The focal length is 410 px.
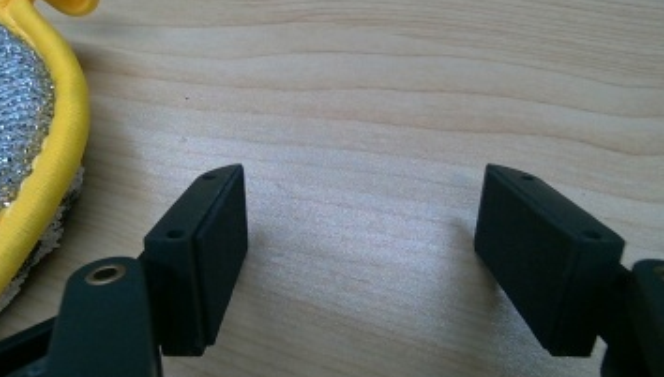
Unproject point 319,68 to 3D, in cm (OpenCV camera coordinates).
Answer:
(-0.4, -4.1, 13.7)

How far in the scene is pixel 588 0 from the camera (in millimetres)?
153

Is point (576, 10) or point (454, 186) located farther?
point (576, 10)

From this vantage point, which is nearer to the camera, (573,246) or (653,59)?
(573,246)

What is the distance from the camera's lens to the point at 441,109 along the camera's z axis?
12.9 cm

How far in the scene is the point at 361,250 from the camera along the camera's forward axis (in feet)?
0.355

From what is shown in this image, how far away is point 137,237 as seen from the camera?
0.110m

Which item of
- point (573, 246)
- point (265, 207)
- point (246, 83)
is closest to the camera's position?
point (573, 246)

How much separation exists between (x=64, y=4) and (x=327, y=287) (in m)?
0.119

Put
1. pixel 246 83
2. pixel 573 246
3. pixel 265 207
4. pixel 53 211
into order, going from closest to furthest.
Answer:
1. pixel 573 246
2. pixel 53 211
3. pixel 265 207
4. pixel 246 83

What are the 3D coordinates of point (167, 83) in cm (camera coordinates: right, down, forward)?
(-5.4, -3.5, 13.4)

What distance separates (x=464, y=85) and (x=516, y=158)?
0.100 ft

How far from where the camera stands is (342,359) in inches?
3.77

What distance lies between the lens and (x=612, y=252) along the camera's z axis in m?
0.063

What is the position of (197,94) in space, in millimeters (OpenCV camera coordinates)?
(-44, -31, 132)

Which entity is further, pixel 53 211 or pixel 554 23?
pixel 554 23

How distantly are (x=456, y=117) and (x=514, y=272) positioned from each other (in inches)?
2.46

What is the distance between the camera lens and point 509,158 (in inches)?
4.77

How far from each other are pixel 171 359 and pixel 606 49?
0.167 meters

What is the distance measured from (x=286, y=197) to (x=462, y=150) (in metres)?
0.054

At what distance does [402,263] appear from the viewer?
10.7 cm

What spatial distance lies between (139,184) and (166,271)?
62 millimetres

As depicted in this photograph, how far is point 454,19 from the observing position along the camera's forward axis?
0.148 metres
